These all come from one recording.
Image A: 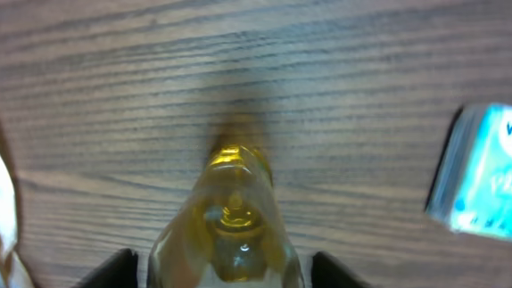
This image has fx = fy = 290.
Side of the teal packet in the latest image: right.
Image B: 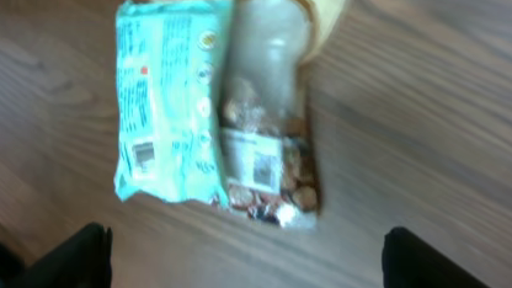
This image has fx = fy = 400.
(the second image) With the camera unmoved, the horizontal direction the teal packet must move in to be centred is right.
